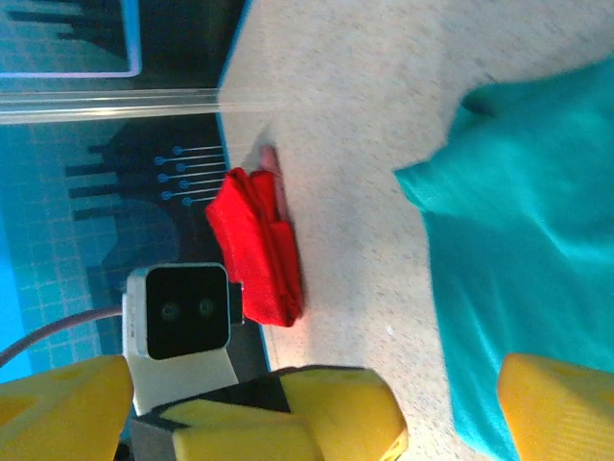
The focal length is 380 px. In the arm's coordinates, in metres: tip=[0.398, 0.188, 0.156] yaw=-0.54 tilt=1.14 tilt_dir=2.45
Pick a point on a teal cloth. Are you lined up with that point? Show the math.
Teal cloth: at (514, 199)
Going straight down, the gripper lands at: (610, 276)
Error right in the picture ≈ -0.042 m
Error up in the picture ≈ 0.021 m
Picture right, in the arm's axes = (cos(yaw), sin(yaw)) = (cos(-0.54), sin(-0.54)) = (0.858, -0.514)
Picture up, in the arm's axes = (-sin(yaw), cos(yaw)) = (0.514, 0.858)
Move = error right × picture right + error up × picture up = -0.042 × (0.858, -0.514) + 0.021 × (0.514, 0.858) = (-0.025, 0.040) m
Goal = tip + move = (0.398, 0.188) + (-0.025, 0.040) = (0.373, 0.228) m
Length of the move = √((-0.025)² + 0.040²) = 0.047 m
Lined up (within 0.02 m)? 0.047 ≥ 0.02, so no
